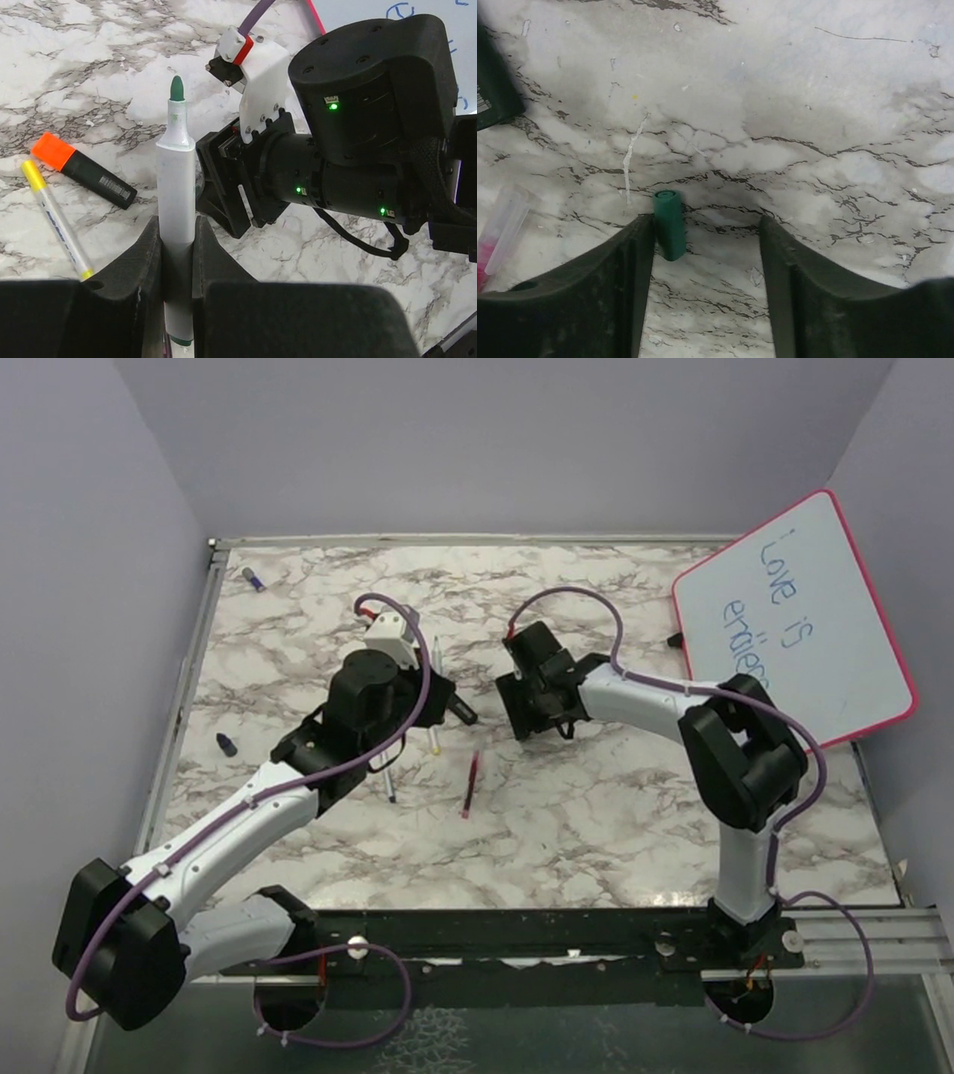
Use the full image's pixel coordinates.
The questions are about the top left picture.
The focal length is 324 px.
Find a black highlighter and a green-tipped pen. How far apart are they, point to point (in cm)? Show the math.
Black highlighter: at (95, 179), depth ≈ 31.3 cm
Green-tipped pen: at (176, 179), depth ≈ 10.1 cm
Difference in the image plane ≈ 9.3 cm
Depth difference = 31.3 - 10.1 = 21.2 cm
Distance = √(difference in the image plane² + depth difference²) = √(9.3² + 21.2²) = 23.2 cm
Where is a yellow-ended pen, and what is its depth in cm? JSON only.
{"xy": [56, 219], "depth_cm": 29.7}
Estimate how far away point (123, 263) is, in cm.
8.9
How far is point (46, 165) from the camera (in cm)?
31.2
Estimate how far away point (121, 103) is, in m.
0.36
